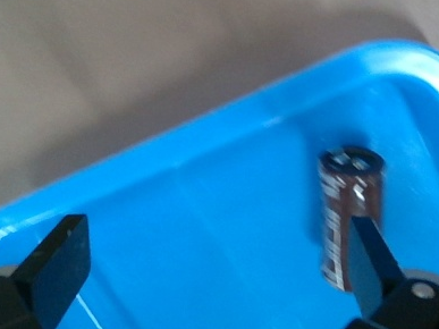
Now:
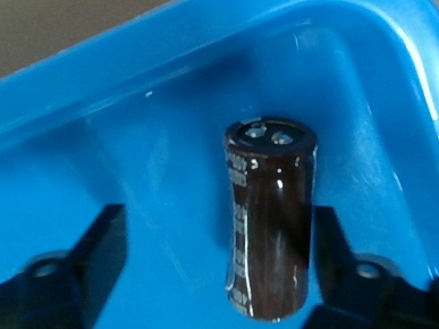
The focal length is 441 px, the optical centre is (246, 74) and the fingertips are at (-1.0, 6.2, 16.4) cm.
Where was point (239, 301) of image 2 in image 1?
[332, 278]
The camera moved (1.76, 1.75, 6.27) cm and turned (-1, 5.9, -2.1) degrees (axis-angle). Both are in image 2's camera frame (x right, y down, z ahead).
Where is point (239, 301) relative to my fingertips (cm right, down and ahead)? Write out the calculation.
Match in image 1: (332, 278)
Lens distortion: small
Without the rotation = (332, 278) rotated by (1, -5.9, 2.1) degrees = (278, 268)
Shift in x = 278 − 239 = 39 px
Pixels from centre = 278 − 246 = 32 px
Depth = (focal length × move right − pixels from centre × move ahead) ÷ shift = (441 × 1.76 − 32 × 6.27) ÷ 39 = (776.16 − 200.64) ÷ 39 = 575.52 ÷ 39 = 14.8 cm
Right of the camera = (x − centre x) × depth ÷ focal length = (239 − 246) × 14.8 ÷ 441 = -0.2 cm
Down from the camera = (y − centre y) × depth ÷ focal length = (301 − 74) × 14.8 ÷ 441 = 7.6 cm
Offset = (right, down, depth) − fingertips = (-0.2, 7.6, 14.8) − (-1.0, 6.2, 16.4) = (0.8, 1.4, -1.6) cm
Between the fingers? maybe
